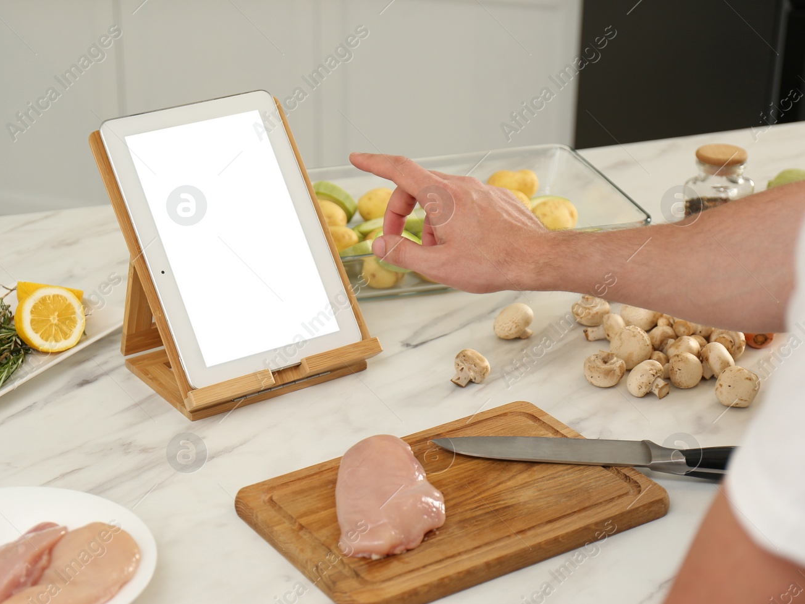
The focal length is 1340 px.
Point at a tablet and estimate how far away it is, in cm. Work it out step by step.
Position in the image: (229, 237)
Edge pixels: (172, 109), (288, 364)
Apparent size = √((288 - 172)² + (364 - 109)²) = 280 px
Actual size ≈ 24.5 cm
Depth = focal length × actual size / apparent size = 1340 × 24.5 / 280 = 117.2 cm
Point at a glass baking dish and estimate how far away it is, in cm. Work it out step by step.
Position in the image: (480, 165)
Edge pixels: (349, 222), (619, 189)
Apparent size = √((619 - 349)² + (222 - 189)²) = 272 px
Actual size ≈ 28.9 cm
Depth = focal length × actual size / apparent size = 1340 × 28.9 / 272 = 142.4 cm
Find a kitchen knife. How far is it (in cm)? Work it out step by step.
Position in the image: (594, 453)
Edge pixels: (434, 441), (727, 462)
Apparent size = √((727 - 434)² + (462 - 441)²) = 294 px
Actual size ≈ 22.8 cm
Depth = focal length × actual size / apparent size = 1340 × 22.8 / 294 = 103.9 cm
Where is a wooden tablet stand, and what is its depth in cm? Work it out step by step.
Position in the image: (165, 353)
Edge pixels: (88, 140), (317, 382)
Apparent size = √((317 - 88)² + (382 - 140)²) = 333 px
Actual size ≈ 28.9 cm
Depth = focal length × actual size / apparent size = 1340 × 28.9 / 333 = 116.3 cm
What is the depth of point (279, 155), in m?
1.213
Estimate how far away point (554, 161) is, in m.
1.453
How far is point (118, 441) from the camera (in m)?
1.106
